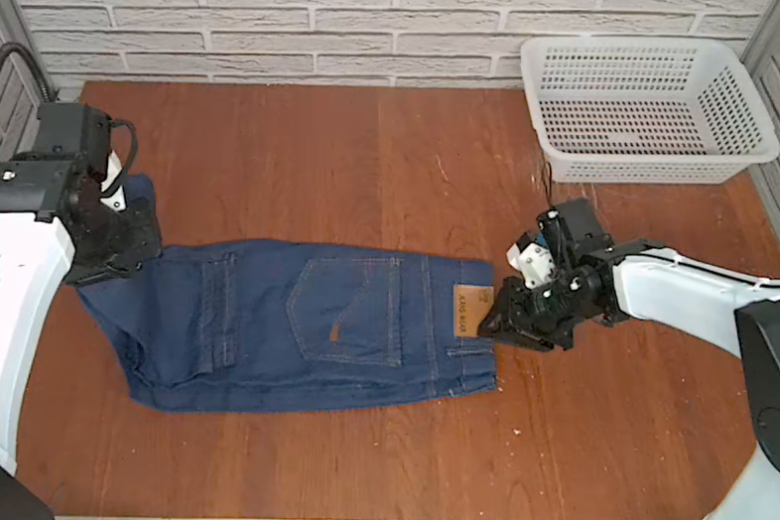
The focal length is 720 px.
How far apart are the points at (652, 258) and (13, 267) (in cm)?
54.2
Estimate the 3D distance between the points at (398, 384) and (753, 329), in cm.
48.6
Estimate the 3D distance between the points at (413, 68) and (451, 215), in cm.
29.2
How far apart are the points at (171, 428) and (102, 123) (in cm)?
42.6
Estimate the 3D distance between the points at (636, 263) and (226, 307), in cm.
53.2
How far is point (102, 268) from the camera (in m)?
0.703
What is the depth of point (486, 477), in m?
0.847
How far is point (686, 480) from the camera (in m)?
0.848
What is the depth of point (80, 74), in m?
1.246
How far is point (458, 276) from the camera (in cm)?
96.5
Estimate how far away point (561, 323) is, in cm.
82.7
